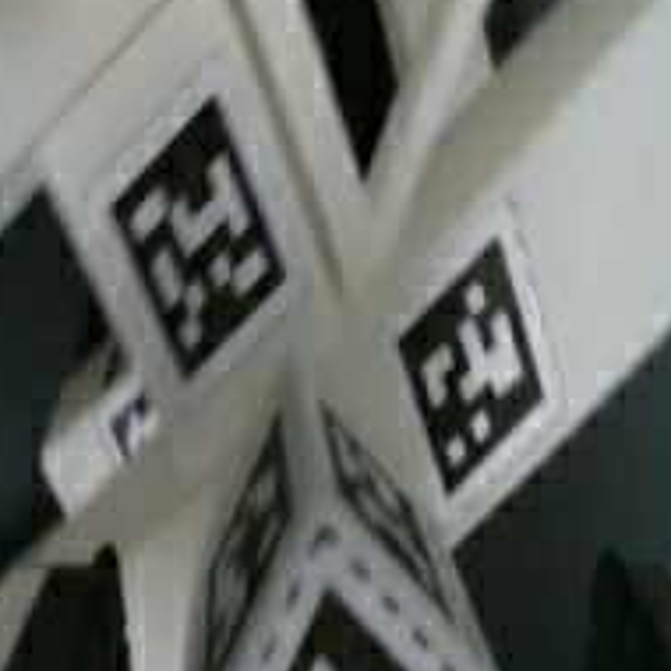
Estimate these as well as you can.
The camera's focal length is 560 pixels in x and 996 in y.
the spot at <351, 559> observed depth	0.070m.
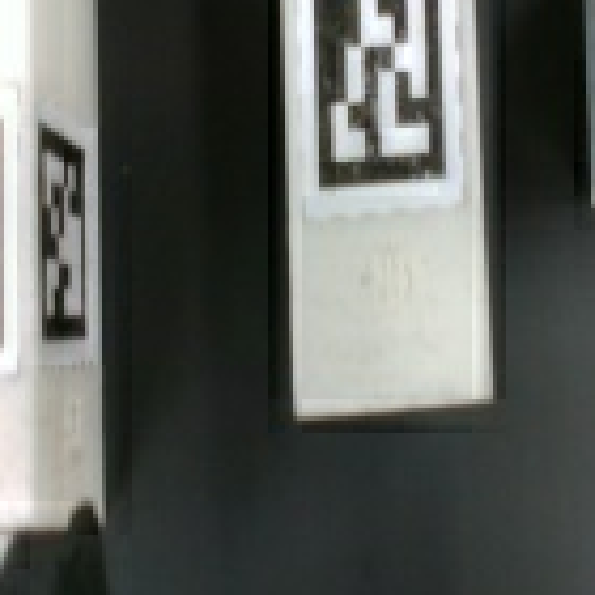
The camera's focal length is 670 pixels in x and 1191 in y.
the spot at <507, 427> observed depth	0.131m.
